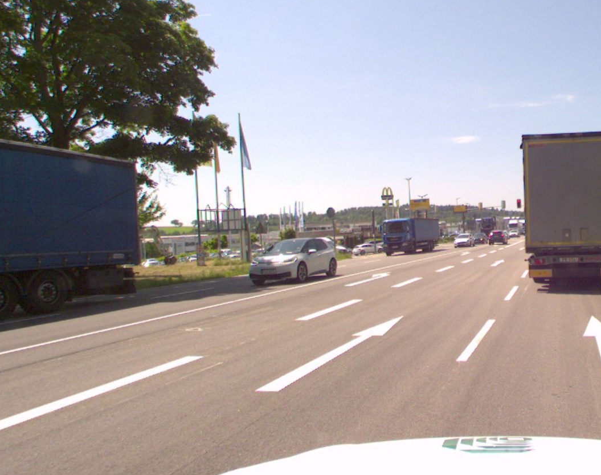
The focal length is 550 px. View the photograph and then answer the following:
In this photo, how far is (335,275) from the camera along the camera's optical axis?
22599 mm

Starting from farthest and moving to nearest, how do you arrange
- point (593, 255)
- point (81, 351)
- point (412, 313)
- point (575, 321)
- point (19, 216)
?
point (19, 216) → point (593, 255) → point (412, 313) → point (81, 351) → point (575, 321)

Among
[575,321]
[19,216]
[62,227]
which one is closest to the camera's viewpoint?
[575,321]

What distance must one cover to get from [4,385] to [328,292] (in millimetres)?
9005

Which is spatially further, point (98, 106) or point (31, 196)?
point (98, 106)

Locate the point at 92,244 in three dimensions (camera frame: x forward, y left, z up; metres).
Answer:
(17.40, 5.13, -0.18)

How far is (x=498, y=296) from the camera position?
12580mm

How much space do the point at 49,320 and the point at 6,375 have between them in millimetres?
6836

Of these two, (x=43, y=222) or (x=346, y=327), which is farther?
(x=43, y=222)

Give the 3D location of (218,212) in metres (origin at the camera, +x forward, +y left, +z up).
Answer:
(48.26, 5.68, 1.99)

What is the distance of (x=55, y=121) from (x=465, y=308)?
66.9ft

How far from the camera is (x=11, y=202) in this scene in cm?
1548

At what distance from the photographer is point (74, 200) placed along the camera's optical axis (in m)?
17.0

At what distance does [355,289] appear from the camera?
53.0 ft

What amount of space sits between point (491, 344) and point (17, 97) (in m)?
25.4

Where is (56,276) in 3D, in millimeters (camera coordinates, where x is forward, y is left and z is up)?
(16567, 5648, -959)

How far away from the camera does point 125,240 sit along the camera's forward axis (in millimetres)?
18445

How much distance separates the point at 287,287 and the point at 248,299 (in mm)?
3709

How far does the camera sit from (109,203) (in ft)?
59.3

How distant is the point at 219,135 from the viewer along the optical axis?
28.2 meters

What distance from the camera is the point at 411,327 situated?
29.4ft

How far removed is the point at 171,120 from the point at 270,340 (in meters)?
20.0
